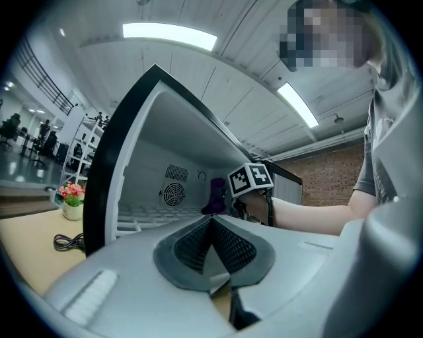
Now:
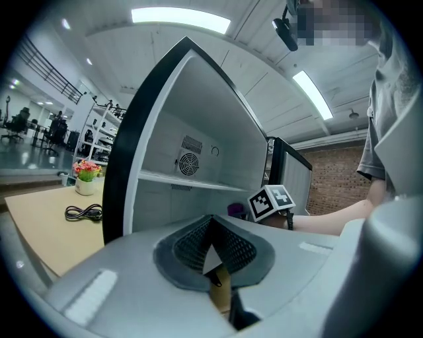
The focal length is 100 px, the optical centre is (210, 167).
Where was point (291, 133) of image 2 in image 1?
[279, 142]
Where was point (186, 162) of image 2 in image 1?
[170, 193]
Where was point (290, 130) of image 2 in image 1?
[278, 140]
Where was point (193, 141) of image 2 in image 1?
[178, 169]
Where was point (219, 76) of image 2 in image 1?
[194, 108]
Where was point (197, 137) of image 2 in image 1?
[181, 164]
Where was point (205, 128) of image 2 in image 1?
[188, 155]
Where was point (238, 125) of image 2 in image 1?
[223, 153]
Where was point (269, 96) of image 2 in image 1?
[256, 109]
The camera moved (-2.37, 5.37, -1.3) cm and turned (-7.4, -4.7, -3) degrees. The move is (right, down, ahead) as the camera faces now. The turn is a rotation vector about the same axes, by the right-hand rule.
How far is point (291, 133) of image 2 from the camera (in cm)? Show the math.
In image 1: (279, 142)
Lens distortion: too large to triangulate
Depth by eye ~ 252.4 cm
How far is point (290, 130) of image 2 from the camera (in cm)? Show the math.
In image 1: (278, 140)
Lens distortion: too large to triangulate
Depth by eye ~ 242.0 cm
